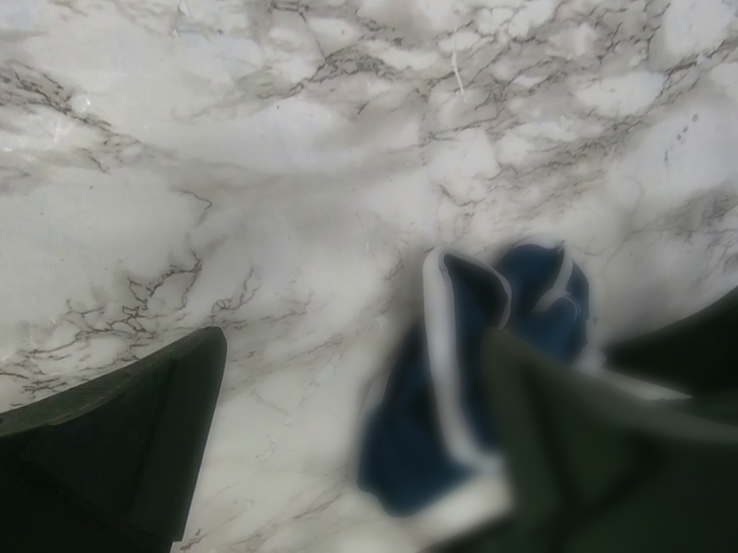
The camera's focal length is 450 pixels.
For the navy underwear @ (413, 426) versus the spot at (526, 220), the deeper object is the spot at (526, 220).
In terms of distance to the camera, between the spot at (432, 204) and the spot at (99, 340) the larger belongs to the spot at (432, 204).
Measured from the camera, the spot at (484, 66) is twenty-four centimetres away.
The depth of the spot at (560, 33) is twenty-five centimetres.
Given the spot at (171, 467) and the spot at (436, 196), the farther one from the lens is the spot at (436, 196).
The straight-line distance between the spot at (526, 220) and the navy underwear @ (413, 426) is fourteen centimetres.
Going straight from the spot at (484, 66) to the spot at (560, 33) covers five centimetres.
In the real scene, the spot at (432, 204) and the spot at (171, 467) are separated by eighteen centimetres, point to point.
